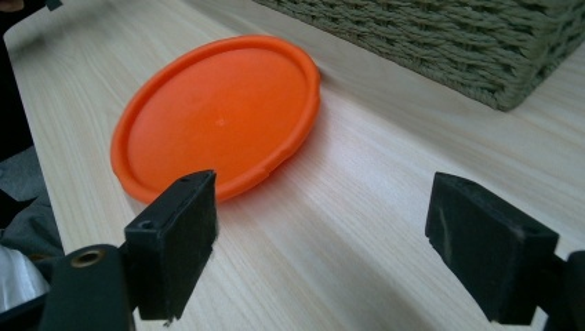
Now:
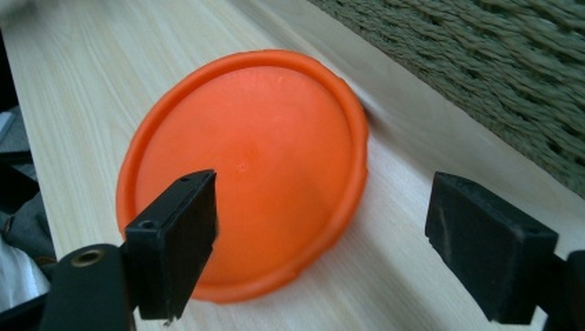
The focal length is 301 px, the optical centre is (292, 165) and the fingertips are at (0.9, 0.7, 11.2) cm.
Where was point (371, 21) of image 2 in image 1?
[318, 8]
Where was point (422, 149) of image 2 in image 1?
[364, 90]
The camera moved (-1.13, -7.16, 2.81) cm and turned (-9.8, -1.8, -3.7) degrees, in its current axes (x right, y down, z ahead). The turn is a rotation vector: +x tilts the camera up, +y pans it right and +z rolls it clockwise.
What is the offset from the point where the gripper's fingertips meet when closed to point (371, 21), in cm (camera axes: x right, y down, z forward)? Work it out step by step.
In image 1: (318, 8)
Lens distortion: small
Corrected for the turn = (318, 8) rotated by (9.8, 1.8, 3.7) degrees = (344, -63)
Parallax in y = -63 - 21 = -84 px
Pixels from centre = -63 - 165 = -228 px
Depth = (focal length · move down - pixels from centre · move ahead) / parallax = (301 · (-7.16) - (-228) · 2.81) / (-84) = (-2155.16 - (-640.68)) / (-84) = -1514.48 / (-84) = 18.0 cm
Right of the camera = (x - centre x) · depth / focal length = (371 - 292) · 18.0 / 301 = 4.7 cm
Down from the camera = (y - centre y) · depth / focal length = (21 - 165) · 18.0 / 301 = -8.6 cm
Offset = (right, down, depth) - fingertips = (4.7, -8.6, 18.0) - (0.9, 0.7, 11.2) = (3.8, -9.3, 6.8) cm
Would the fingertips close on that exact spot? no
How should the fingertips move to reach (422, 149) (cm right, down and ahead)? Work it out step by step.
In image 1: (364, 90)
Lens distortion: small
Corrected for the turn = (364, 90) rotated by (9.8, 1.8, 3.7) degrees = (385, 37)
Parallax in y = 37 - 149 = -112 px
Pixels from centre = 37 - 165 = -128 px
Depth = (focal length · move down - pixels from centre · move ahead) / parallax = (301 · (-7.16) - (-128) · 2.81) / (-112) = (-2155.16 - (-359.68)) / (-112) = -1795.48 / (-112) = 16.0 cm
Right of the camera = (x - centre x) · depth / focal length = (422 - 292) · 16.0 / 301 = 6.9 cm
Down from the camera = (y - centre y) · depth / focal length = (149 - 165) · 16.0 / 301 = -0.9 cm
Offset = (right, down, depth) - fingertips = (6.9, -0.9, 16.0) - (0.9, 0.7, 11.2) = (6.0, -1.6, 4.8) cm
Would the fingertips close on that exact spot? no
